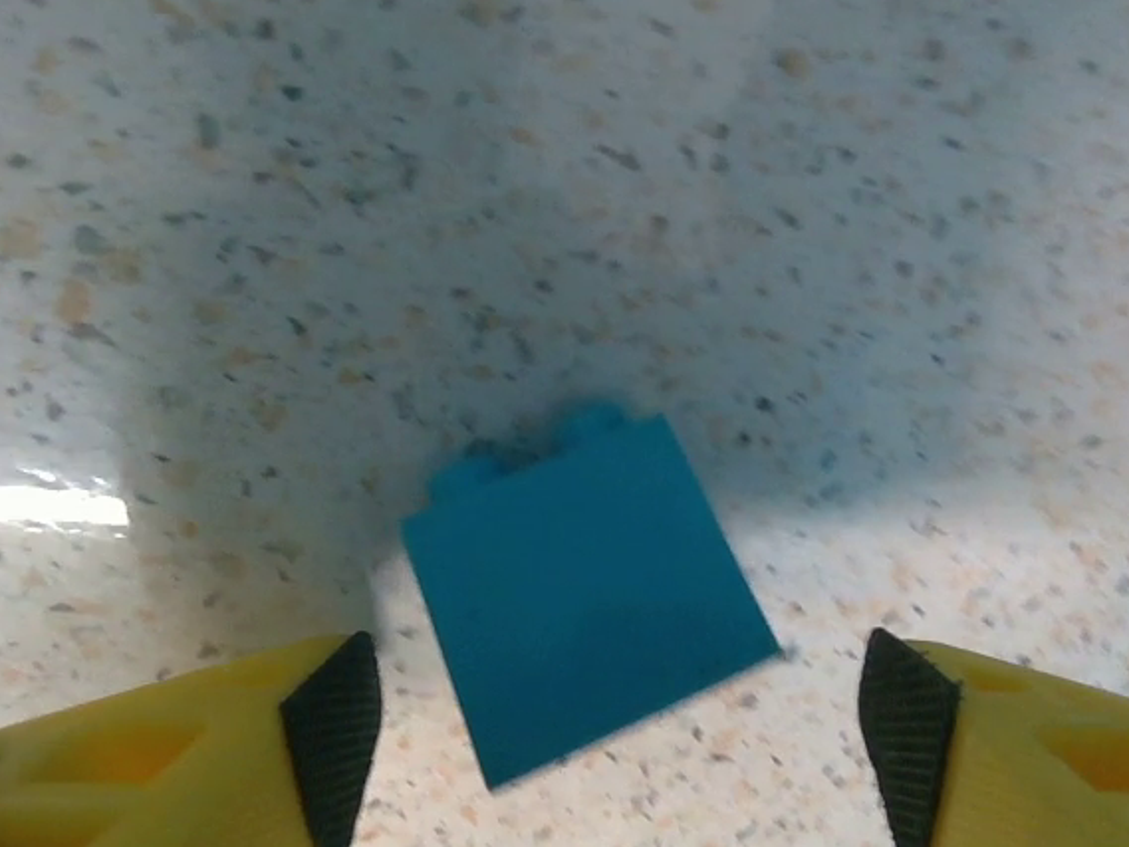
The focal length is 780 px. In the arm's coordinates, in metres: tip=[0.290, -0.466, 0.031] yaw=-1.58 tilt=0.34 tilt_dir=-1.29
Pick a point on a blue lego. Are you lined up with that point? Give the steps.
Blue lego: pixel (582, 596)
Where the gripper would land: (585, 601)
Offset right in the picture ≈ -0.005 m
Offset up in the picture ≈ 0.016 m
Picture right, in the arm's axes = (cos(yaw), sin(yaw)) = (cos(-1.58), sin(-1.58)) = (-0.009, -1.000)
Picture up, in the arm's axes = (-sin(yaw), cos(yaw)) = (1.000, -0.009)
Move = offset right × picture right + offset up × picture up = -0.005 × (-0.009, -1.000) + 0.016 × (1.000, -0.009) = (0.016, 0.005) m
Target = tip + move = (0.290, -0.466) + (0.016, 0.005) = (0.306, -0.461) m
Distance to move = √(0.016² + 0.005²) = 0.017 m
Lined up (within 0.02 m)? 0.017 < 0.02, so yes
